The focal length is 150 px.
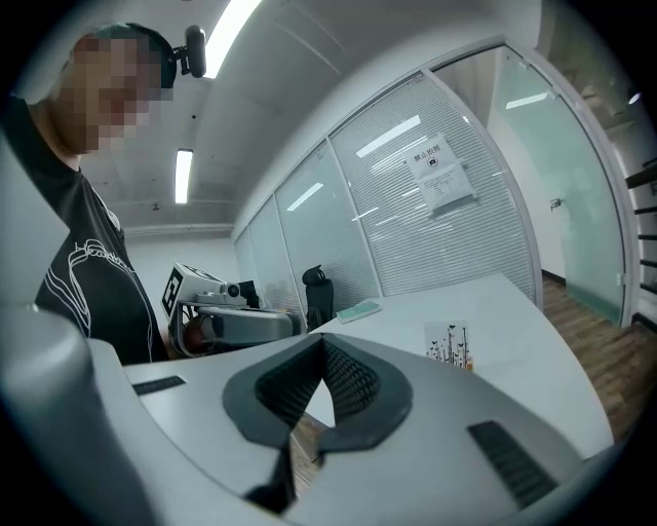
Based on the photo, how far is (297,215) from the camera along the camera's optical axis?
1816mm

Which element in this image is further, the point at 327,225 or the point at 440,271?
the point at 327,225

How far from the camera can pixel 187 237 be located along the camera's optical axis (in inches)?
115.39

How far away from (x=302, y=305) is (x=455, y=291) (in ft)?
5.52

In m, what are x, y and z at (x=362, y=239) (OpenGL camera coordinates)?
(0.307, 0.169, -1.284)

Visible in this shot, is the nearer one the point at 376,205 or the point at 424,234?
the point at 424,234

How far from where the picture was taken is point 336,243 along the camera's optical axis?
4.869ft

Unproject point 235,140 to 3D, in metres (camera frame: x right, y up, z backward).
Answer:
(-1.608, 2.120, -2.109)

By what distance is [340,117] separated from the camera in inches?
48.75

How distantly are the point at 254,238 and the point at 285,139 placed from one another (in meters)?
1.77

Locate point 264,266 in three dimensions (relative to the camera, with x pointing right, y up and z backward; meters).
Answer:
(-1.070, -0.116, -2.565)

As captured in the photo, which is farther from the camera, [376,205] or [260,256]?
[260,256]

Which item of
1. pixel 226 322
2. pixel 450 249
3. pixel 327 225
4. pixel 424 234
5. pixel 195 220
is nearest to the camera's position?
pixel 226 322

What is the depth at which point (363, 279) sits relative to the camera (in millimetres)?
1328

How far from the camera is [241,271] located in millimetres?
3437

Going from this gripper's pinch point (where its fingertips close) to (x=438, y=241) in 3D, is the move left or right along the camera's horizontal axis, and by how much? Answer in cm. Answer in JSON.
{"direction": "right", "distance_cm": 75.8}

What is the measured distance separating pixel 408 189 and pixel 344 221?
0.60 metres

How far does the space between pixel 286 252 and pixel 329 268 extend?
749 millimetres

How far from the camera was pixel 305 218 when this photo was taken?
172.6cm

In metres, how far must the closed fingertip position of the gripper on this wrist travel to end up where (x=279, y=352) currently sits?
0.03

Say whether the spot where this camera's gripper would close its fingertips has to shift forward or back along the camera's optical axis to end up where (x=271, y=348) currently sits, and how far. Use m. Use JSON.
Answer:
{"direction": "back", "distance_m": 0.020}

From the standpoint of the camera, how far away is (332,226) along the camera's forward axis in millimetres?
1490

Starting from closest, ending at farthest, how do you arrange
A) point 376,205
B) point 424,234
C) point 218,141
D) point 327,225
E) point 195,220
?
point 424,234 < point 376,205 < point 327,225 < point 218,141 < point 195,220

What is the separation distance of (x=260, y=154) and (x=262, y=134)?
1.220ft

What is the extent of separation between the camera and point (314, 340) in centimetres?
10.3

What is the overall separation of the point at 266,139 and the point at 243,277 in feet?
9.55

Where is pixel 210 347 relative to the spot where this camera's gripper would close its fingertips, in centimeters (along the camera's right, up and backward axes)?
(-12.5, -4.8, -3.3)
